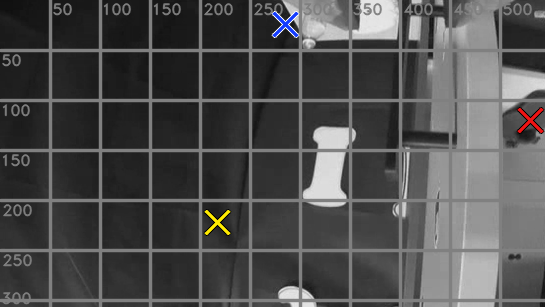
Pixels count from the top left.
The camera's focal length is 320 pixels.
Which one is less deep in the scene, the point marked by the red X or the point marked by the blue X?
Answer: The point marked by the red X.
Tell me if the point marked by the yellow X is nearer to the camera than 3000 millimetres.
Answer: Yep.
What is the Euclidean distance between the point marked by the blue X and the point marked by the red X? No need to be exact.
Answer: 1065 millimetres.
